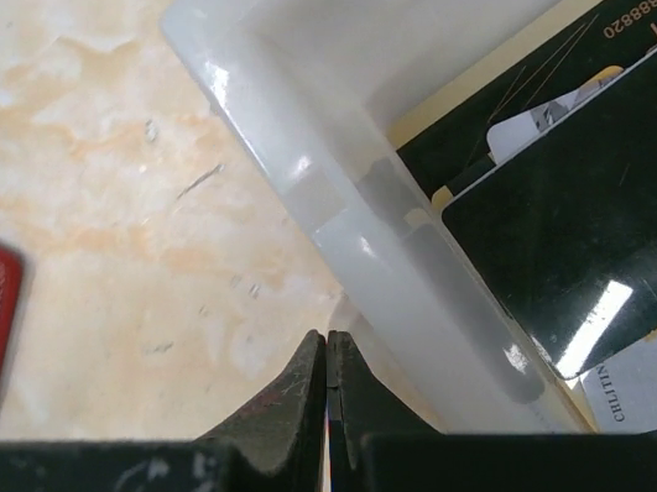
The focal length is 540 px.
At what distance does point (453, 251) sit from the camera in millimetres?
145

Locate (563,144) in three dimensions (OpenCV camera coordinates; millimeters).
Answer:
(59, -26, 133)

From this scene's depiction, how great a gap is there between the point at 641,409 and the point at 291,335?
10.0 cm

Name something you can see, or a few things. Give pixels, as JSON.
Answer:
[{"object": "white tray", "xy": [314, 200]}]

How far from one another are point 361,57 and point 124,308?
10.9cm

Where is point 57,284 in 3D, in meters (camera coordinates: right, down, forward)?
(-0.092, 0.013, 0.183)

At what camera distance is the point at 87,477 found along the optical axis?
32mm

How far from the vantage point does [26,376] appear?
0.19 meters

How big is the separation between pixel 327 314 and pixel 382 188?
43 millimetres

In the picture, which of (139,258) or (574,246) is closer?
(574,246)

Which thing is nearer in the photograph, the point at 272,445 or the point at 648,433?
the point at 272,445

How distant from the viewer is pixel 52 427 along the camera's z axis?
0.19 meters

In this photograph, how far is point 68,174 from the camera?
0.18m

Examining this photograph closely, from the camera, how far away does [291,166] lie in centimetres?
13.8

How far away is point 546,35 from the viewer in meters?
0.14

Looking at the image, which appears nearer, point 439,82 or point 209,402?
point 439,82

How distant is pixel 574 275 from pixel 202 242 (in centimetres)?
10.8

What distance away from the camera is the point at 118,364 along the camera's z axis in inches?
7.11
